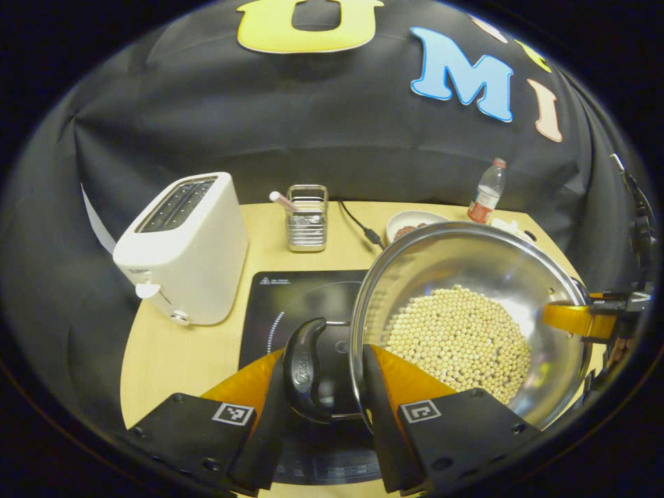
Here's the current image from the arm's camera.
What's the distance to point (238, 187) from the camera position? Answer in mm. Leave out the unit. 521
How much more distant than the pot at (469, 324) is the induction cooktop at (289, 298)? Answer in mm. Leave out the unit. 105
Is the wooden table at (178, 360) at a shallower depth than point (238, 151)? Yes
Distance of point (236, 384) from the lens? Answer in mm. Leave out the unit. 88
